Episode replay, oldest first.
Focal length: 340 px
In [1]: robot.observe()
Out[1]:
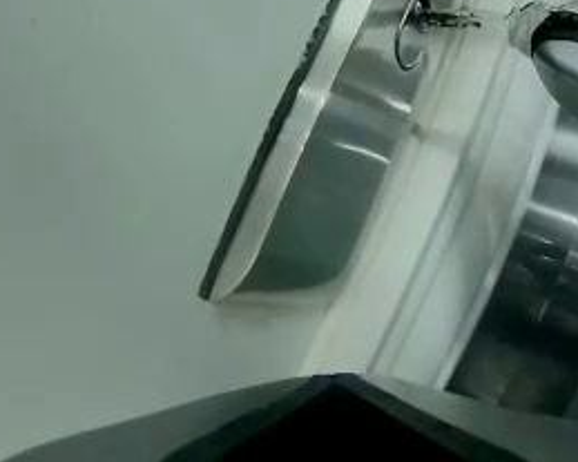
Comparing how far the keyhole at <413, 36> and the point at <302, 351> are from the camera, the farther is the point at <302, 351>.
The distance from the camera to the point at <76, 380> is 89 mm.
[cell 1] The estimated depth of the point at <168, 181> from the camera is 89 mm.
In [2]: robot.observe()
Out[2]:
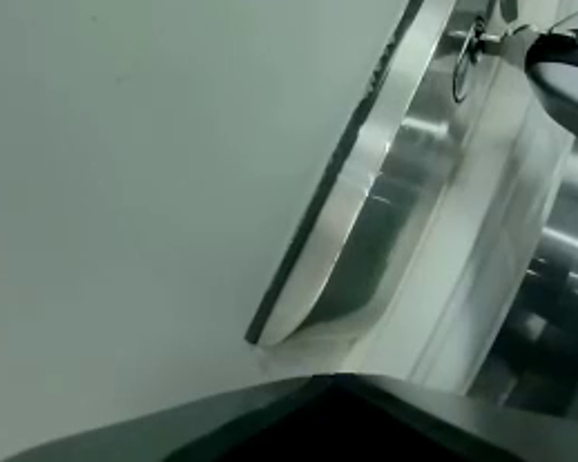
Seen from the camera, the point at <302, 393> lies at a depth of 94 mm.
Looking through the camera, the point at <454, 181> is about 156 mm away.
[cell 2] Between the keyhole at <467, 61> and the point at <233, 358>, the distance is 135 mm.
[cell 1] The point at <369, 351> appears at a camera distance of 163 mm.
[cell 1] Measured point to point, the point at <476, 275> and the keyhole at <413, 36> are 153 mm apart.
